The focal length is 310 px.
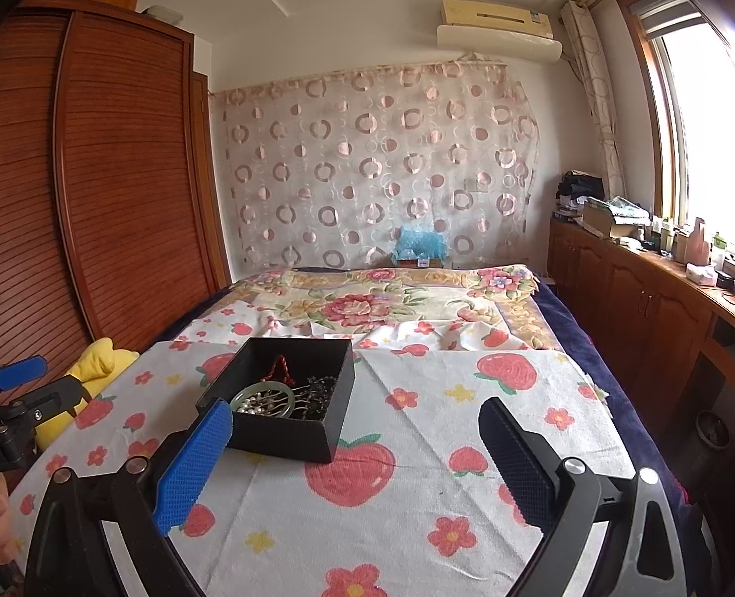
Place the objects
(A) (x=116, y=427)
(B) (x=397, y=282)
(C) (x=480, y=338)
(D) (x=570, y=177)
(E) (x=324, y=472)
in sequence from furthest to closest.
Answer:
(D) (x=570, y=177)
(B) (x=397, y=282)
(C) (x=480, y=338)
(A) (x=116, y=427)
(E) (x=324, y=472)

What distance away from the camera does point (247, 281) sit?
4.713 ft

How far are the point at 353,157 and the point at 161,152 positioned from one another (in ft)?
4.28

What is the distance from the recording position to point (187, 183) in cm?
114.6

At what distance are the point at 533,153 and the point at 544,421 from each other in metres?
2.10

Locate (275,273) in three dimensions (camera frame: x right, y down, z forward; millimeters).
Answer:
(-476, -135, 1544)

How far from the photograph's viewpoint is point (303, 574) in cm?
14.4

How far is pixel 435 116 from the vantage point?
176.7 centimetres

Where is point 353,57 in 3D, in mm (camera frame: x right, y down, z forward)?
(-75, -1715, 1667)

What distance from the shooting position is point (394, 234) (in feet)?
7.04

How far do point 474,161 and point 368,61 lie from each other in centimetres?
102.7

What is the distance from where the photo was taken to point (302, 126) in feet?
6.19

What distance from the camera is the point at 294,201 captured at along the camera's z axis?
2108mm

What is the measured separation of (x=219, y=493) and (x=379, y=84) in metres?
2.25

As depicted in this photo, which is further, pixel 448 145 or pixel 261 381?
pixel 448 145

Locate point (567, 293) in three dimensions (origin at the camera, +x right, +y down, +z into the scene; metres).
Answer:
(1.320, -0.055, 1.705)

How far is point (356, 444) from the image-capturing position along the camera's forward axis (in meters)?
0.26

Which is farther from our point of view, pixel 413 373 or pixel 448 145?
pixel 448 145

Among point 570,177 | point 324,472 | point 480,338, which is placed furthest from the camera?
point 570,177

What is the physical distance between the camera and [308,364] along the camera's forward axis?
13.46 inches

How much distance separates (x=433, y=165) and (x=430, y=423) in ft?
6.46

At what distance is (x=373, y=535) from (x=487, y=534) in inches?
3.40
